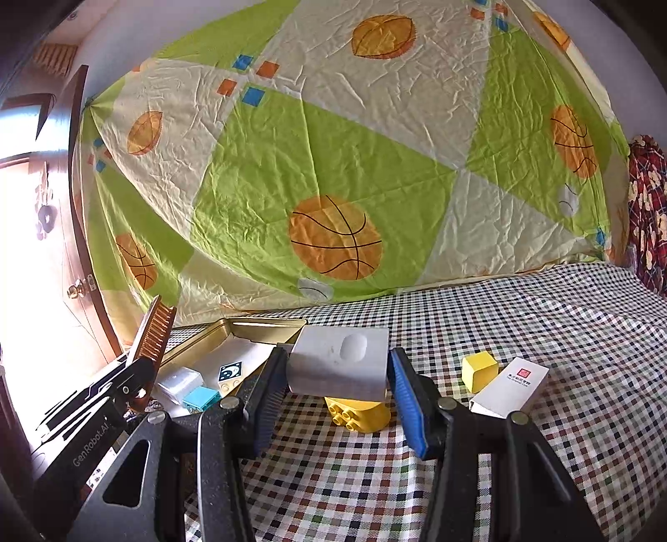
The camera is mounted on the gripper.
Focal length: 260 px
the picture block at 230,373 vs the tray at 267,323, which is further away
the tray
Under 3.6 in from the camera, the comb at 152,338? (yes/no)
no
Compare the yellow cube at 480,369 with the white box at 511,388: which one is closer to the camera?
the white box
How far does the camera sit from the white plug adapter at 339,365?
111 mm
